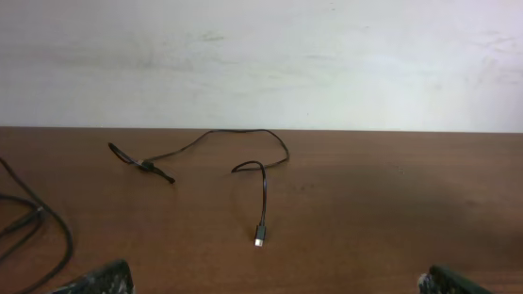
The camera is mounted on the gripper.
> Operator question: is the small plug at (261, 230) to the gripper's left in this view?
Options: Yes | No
Yes
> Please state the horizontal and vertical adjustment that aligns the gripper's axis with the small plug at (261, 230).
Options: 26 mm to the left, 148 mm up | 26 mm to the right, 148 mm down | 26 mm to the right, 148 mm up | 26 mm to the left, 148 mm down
26 mm to the left, 148 mm down
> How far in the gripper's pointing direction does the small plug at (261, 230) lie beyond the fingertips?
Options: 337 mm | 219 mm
219 mm
